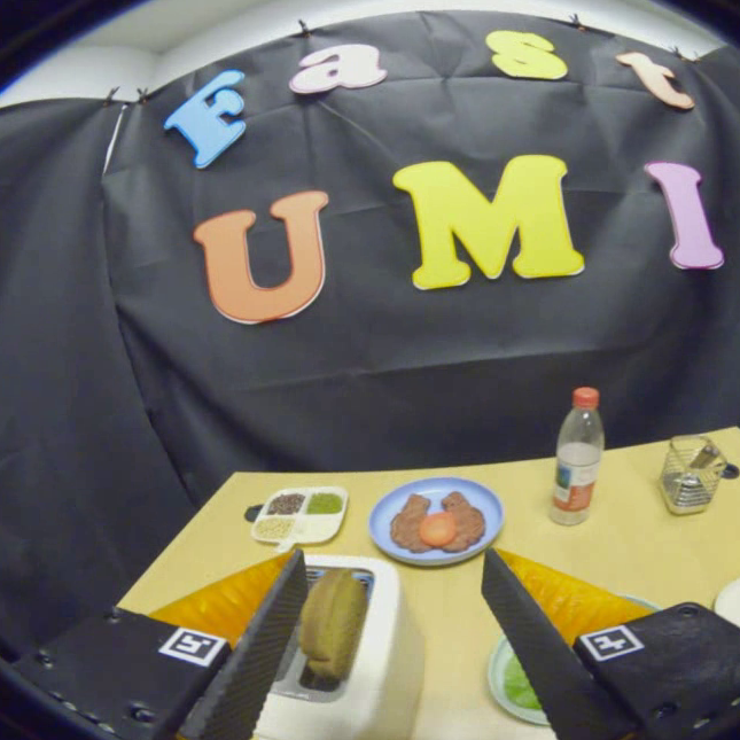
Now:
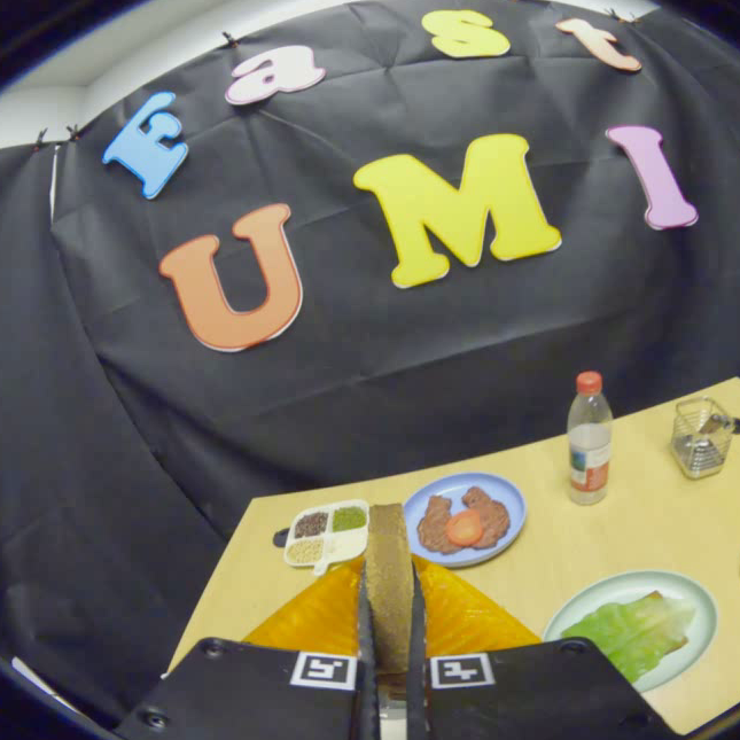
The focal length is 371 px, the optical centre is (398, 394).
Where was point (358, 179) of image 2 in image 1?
[397, 179]
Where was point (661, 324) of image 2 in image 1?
[669, 360]
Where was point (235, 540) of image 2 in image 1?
[207, 509]
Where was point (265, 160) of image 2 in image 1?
[314, 148]
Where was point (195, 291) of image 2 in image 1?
[223, 261]
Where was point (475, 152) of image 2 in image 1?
[514, 168]
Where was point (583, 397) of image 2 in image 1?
[578, 412]
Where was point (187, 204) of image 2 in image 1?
[233, 179]
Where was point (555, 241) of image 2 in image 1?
[578, 266]
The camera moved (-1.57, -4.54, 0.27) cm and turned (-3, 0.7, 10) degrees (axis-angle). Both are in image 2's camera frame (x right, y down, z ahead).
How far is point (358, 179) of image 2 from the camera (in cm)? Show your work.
In image 1: (397, 179)
Lens distortion: too large to triangulate
Depth ≈ 61.2 cm
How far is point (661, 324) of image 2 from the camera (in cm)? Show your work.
In image 1: (669, 360)
Lens distortion: too large to triangulate
Depth ≈ 69.7 cm
